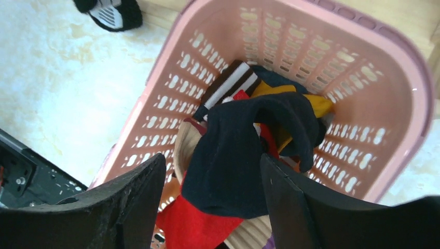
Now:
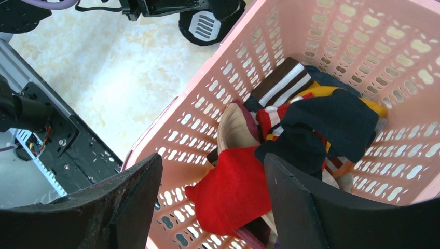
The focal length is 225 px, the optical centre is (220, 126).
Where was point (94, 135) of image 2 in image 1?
[53, 167]
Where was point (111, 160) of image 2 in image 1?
[78, 189]
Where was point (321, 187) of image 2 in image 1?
on the gripper
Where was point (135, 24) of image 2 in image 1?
[67, 38]
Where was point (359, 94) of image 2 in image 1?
[306, 88]
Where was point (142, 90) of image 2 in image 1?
[92, 112]
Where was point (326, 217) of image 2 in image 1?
on the gripper
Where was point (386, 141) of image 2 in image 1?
[335, 134]
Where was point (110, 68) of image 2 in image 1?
[52, 92]
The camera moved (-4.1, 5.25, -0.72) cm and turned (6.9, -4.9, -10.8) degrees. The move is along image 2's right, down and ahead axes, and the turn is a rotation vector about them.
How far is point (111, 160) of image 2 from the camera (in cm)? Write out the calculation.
Same point in image 1: (78, 189)
Lens distortion: small
Without the rotation = (78, 189) rotated by (-6.9, 4.9, 10.8) degrees = (88, 189)
Parallax in y = 189 − 160 = 29 px
Pixels from centre = 189 − 126 = 63 px
Depth = (focal length × move down − pixels from centre × move ahead) ÷ parallax = (225 × 5.25 − 63 × (-0.72)) ÷ 29 = (1181.25 − (-45.36)) ÷ 29 = 1226.61 ÷ 29 = 42.3 cm
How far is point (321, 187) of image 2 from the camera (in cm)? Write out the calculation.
Same point in image 1: it moves with the camera, so can't triangulate
Estimated depth ≈ 8.9 cm
